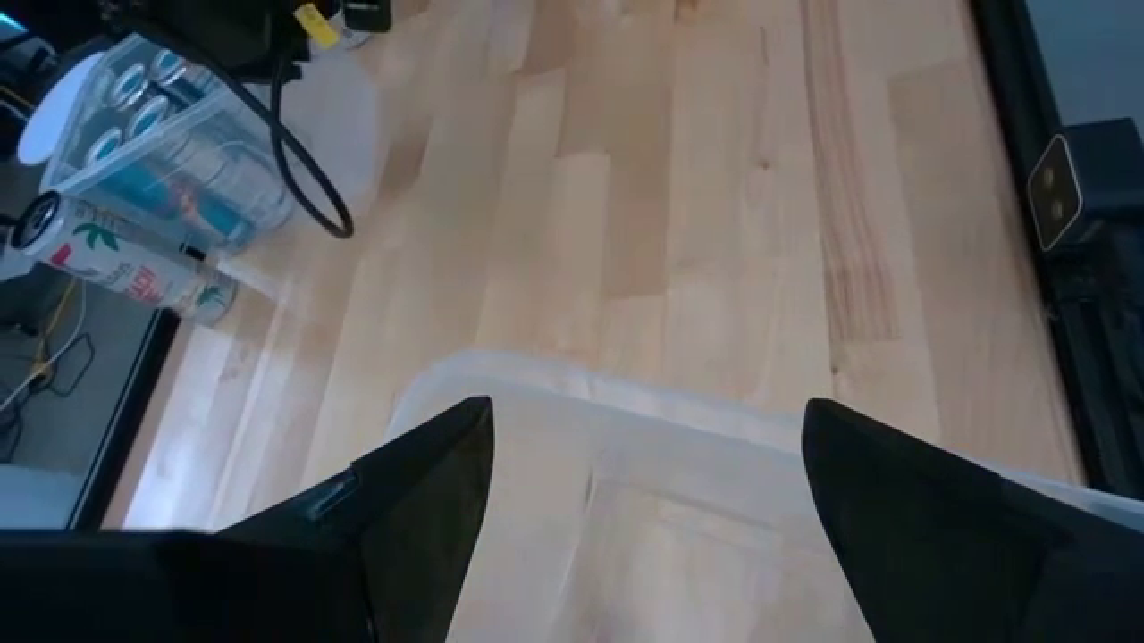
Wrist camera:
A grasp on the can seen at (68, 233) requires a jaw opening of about 5.6cm.
